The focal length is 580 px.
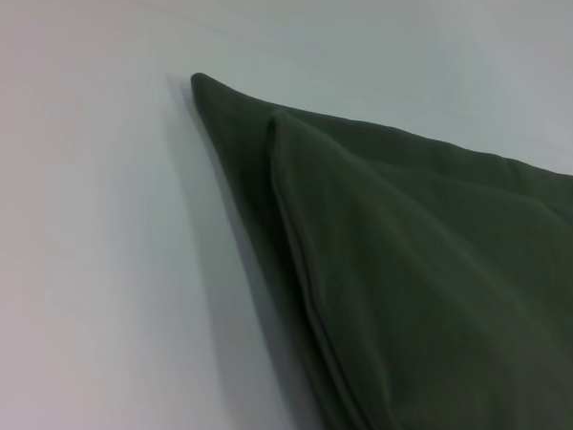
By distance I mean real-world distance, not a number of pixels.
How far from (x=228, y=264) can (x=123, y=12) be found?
147mm

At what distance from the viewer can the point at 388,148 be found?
344 mm

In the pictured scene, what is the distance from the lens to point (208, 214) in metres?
0.240

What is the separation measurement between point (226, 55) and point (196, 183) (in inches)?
3.99

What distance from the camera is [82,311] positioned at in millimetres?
186

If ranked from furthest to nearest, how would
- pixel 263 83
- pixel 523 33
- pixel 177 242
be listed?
pixel 523 33 > pixel 263 83 > pixel 177 242

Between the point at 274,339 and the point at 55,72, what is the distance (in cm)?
14.2

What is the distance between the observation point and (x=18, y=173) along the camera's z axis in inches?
8.03

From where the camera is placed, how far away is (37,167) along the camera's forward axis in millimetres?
209

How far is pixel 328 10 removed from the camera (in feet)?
1.375

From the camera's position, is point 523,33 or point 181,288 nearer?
point 181,288

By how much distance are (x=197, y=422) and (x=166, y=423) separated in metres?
0.010

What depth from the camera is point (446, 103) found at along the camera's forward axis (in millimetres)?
430

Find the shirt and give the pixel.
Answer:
[441, 286]

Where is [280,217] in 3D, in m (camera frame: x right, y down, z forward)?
(-0.003, 0.001, 0.253)

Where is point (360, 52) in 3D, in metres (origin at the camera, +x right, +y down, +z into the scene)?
(0.052, -0.114, 0.407)

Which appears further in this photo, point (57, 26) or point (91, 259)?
point (57, 26)

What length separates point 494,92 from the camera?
0.493 meters
